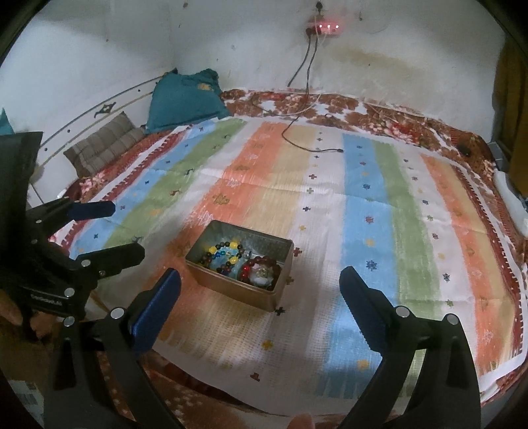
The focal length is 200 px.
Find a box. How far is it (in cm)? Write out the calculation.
Position in the image: (263, 245)
Edge pixels: (227, 296), (250, 229)
Size in the image = sqrt((250 - 227)**2 + (296 - 229)**2) = 71 px
Real size ~ 10.9 cm
Depth = focal length * real size / size in the image = 200 * 10.9 / 71 = 30.7 cm
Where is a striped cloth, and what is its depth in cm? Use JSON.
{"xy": [395, 210], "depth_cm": 40.7}
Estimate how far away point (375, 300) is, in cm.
7.6
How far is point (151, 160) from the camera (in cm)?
62.3
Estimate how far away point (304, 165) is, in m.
0.543
